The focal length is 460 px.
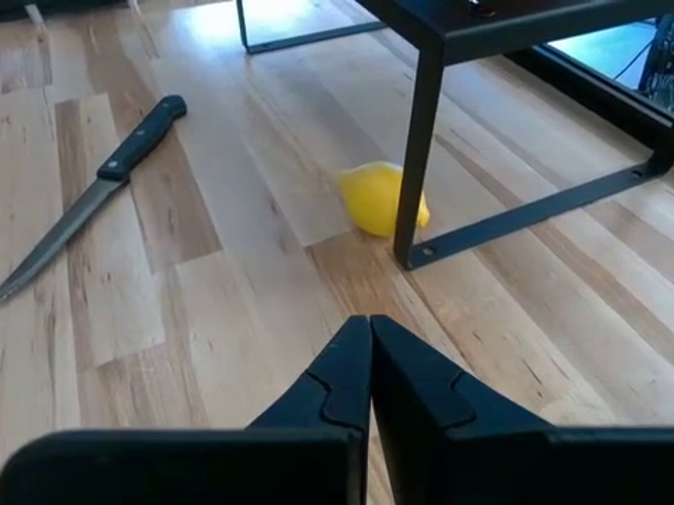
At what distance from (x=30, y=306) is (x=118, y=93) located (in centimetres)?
23.4

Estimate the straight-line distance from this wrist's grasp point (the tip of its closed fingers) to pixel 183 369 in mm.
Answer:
147

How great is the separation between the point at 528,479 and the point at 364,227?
0.239 metres

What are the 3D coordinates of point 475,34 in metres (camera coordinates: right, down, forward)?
(0.050, -0.078, 0.164)

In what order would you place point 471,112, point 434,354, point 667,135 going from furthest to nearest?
1. point 471,112
2. point 667,135
3. point 434,354

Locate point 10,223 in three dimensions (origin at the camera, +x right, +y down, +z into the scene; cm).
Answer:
(-21.2, -1.9, 29.1)

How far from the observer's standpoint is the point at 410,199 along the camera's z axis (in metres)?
0.227

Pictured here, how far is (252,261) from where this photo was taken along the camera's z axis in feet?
0.883

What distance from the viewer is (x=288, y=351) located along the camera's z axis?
229mm

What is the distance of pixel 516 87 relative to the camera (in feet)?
1.332

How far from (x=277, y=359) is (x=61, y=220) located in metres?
0.174

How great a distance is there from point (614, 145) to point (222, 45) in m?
0.374

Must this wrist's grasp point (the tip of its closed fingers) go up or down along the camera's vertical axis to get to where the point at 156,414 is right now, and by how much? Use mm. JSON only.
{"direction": "down", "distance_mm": 56}

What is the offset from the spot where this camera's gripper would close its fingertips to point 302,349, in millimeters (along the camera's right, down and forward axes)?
(-27, 31, 121)

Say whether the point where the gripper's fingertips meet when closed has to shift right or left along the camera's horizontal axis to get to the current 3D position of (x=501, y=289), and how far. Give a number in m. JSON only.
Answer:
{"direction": "right", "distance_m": 0.083}

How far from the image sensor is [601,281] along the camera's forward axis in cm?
25.9

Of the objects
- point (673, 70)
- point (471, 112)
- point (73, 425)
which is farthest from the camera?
point (673, 70)

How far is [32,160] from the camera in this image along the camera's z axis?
0.336m

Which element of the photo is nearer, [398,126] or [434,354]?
[434,354]

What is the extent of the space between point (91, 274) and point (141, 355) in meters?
0.069

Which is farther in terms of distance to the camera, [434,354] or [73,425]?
[73,425]

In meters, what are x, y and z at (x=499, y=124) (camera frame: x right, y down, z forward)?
(0.130, -0.103, 0.366)

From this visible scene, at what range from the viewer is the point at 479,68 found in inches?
16.95

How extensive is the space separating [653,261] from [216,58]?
15.93 inches

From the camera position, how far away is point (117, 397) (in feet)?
0.697

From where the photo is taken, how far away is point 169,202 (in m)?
0.305
